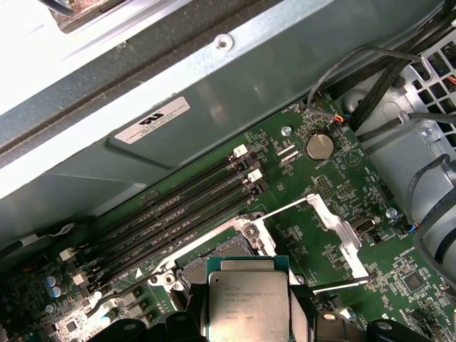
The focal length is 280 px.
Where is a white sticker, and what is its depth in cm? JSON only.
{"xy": [178, 106], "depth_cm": 11.2}
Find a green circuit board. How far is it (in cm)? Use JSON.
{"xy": [404, 288], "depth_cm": 20.9}
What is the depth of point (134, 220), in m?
0.219
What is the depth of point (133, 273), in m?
0.217
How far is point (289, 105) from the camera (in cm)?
22.1
